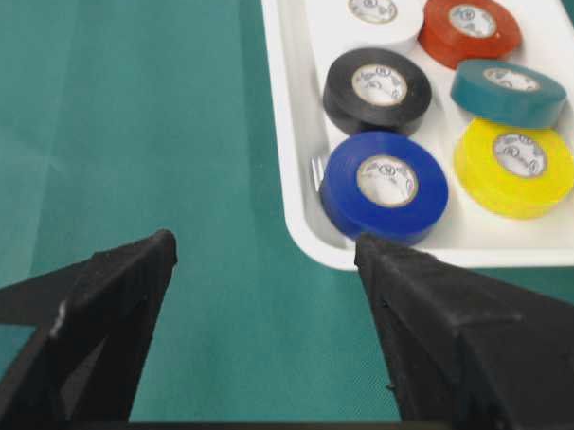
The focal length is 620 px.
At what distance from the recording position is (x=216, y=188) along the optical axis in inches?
14.68

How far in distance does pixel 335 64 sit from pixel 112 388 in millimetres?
333

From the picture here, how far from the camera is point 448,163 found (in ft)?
1.336

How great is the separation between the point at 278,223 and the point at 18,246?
14.6cm

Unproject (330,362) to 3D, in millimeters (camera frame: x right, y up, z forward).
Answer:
(23, -78, 323)

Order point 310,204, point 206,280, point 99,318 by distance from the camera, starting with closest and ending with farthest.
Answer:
point 99,318, point 206,280, point 310,204

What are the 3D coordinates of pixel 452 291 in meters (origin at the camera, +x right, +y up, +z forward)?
(0.028, -0.013, 0.105)

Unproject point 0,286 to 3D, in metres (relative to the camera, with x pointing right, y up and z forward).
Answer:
(-0.150, -0.037, 0.320)

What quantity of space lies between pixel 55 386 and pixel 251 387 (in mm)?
232

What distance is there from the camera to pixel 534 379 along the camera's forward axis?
7.9 centimetres

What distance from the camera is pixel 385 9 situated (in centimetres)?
45.7

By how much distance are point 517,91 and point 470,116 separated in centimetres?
4.4

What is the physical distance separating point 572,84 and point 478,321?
0.397 m

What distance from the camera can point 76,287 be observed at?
0.104m

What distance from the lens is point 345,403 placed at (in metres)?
0.312

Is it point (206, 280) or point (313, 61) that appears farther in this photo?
point (313, 61)

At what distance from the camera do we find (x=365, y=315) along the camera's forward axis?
0.340m

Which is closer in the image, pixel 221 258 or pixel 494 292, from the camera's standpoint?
pixel 494 292

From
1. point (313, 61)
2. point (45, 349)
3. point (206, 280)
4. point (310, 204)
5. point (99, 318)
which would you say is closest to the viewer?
point (45, 349)

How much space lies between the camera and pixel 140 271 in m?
0.124

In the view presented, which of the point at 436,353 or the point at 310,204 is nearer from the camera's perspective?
the point at 436,353

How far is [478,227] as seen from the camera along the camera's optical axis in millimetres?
382

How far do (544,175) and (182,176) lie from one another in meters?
0.226
